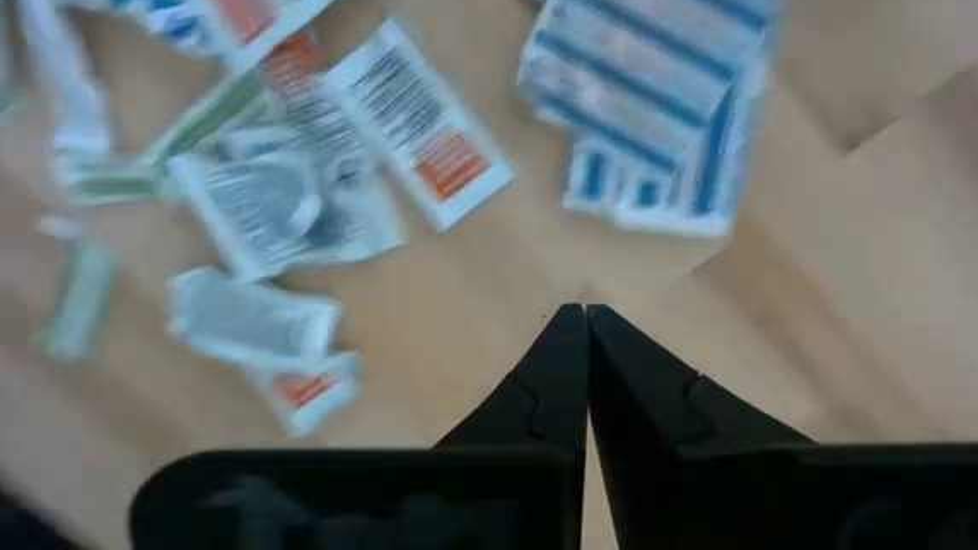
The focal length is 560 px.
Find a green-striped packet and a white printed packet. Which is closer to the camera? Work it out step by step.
Green-striped packet: at (70, 330), depth ≈ 22.1 cm
White printed packet: at (437, 147), depth ≈ 18.6 cm
Comparison: 18.6 < 22.1
Closer: white printed packet
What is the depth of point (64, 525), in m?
0.260
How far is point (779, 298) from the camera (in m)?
0.192
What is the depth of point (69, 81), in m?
0.184
